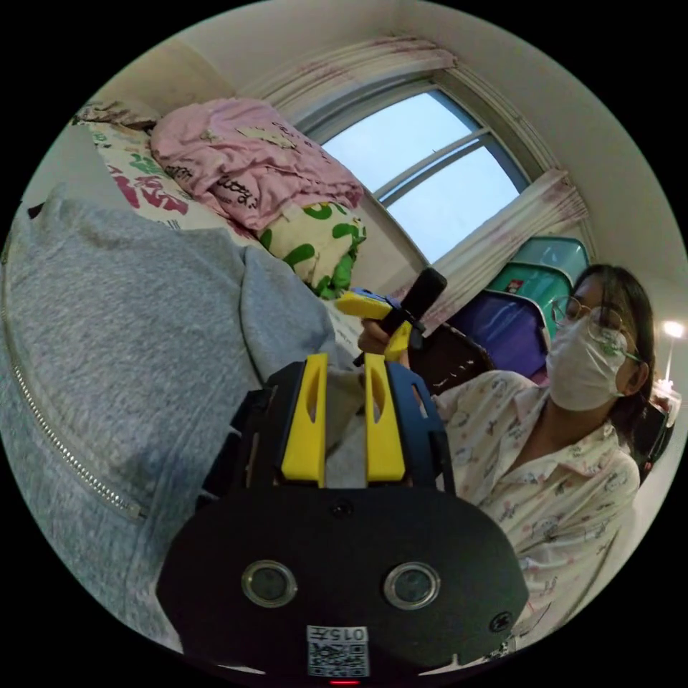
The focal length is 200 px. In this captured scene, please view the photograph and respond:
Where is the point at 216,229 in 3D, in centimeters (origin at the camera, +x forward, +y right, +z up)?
(37.5, -30.8, 29.1)

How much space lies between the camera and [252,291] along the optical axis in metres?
0.409

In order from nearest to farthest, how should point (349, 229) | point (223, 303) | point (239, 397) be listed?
point (239, 397)
point (223, 303)
point (349, 229)

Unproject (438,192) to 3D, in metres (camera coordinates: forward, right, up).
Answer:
(1.726, 1.050, 1.796)

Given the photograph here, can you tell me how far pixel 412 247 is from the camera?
1799 millimetres

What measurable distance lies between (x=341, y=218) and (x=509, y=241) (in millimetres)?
1811

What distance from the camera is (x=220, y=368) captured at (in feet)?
0.763

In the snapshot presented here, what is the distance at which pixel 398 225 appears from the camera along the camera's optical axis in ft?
5.595

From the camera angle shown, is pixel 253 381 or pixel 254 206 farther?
pixel 254 206

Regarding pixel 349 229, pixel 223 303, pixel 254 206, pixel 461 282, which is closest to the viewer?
pixel 223 303

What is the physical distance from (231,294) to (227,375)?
0.192 m

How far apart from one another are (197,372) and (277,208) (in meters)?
0.865

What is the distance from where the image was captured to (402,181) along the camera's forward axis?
1736 millimetres

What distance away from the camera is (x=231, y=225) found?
0.637 meters

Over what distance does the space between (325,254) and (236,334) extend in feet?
2.299

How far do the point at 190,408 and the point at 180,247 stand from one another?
1.024ft

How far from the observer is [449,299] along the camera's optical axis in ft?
5.535

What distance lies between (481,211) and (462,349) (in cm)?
182.2

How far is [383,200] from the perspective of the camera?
1854 mm

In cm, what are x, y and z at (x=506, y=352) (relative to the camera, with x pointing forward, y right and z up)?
(113.6, 110.7, -0.9)

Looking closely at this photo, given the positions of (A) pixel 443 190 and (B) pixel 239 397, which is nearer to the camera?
(B) pixel 239 397

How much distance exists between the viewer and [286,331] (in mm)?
430

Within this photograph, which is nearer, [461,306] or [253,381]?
[253,381]
